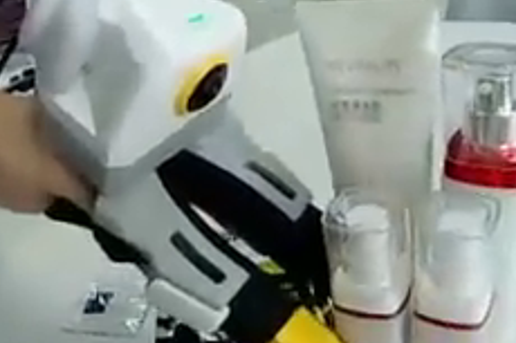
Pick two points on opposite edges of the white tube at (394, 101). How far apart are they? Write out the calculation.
Real size: about 5.0 cm
Opposite edges: (319, 107), (437, 99)
Size in the image = sqrt((437 - 319)^2 + (107 - 99)^2) = 118 px
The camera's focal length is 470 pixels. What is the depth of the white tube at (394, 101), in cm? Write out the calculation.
Distance from the camera = focal length * real size / size in the image = 470 * 5.0 / 118 = 19.9 cm
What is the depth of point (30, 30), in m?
0.124
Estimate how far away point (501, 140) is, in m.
0.171
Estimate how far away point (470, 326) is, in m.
0.158
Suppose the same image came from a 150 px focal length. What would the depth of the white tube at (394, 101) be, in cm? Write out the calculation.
Distance from the camera = focal length * real size / size in the image = 150 * 5.0 / 118 = 6.4 cm
